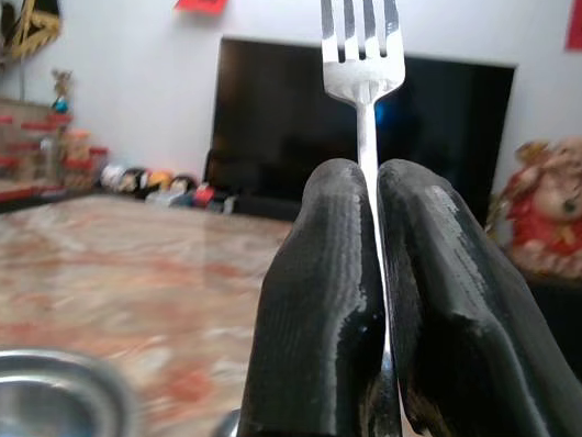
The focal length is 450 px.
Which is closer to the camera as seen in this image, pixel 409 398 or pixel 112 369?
pixel 409 398

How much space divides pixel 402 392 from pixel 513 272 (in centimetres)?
2.5

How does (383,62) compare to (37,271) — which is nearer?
(383,62)

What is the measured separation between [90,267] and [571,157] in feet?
4.80

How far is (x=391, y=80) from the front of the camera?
118mm

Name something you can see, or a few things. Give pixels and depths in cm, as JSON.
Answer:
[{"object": "fork", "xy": [364, 78], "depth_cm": 12.0}]

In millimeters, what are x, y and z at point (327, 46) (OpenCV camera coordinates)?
(10, -49, 123)

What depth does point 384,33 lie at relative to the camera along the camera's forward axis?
12.1 centimetres

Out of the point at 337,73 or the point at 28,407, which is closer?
the point at 337,73

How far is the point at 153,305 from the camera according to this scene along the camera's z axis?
50.0 centimetres

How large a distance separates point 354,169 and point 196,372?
336 mm

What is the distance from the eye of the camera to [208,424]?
0.32 metres

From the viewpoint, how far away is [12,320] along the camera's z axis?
0.44m

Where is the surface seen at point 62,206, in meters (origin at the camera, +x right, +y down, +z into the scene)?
(-0.469, -0.025, 0.909)

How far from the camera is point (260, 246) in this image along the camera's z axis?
2.555 feet

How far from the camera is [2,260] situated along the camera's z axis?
58.3 centimetres

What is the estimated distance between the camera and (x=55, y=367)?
28.6cm
